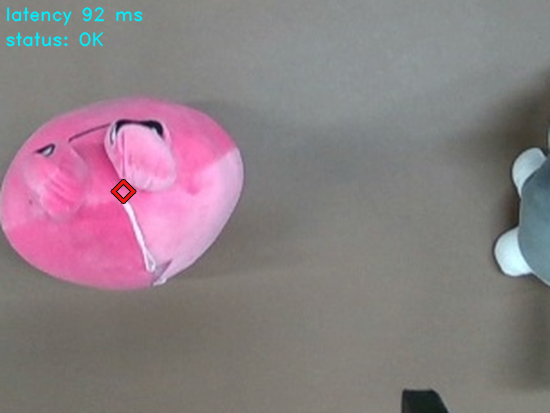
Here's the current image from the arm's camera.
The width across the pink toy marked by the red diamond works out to 17.8 cm.
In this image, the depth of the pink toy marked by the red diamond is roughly 46.8 cm.
